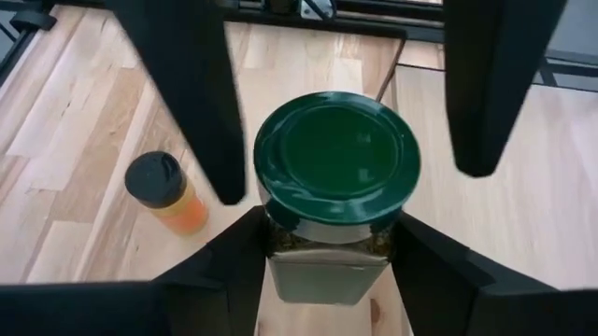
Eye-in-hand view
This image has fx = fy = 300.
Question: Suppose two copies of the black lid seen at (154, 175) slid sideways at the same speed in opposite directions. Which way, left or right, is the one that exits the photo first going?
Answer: left

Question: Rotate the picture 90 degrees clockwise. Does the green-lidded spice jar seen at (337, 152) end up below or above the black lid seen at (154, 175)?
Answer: below

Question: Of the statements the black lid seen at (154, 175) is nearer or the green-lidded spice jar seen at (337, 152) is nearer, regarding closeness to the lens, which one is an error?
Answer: the black lid is nearer

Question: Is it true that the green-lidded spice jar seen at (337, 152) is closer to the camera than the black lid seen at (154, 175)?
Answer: yes

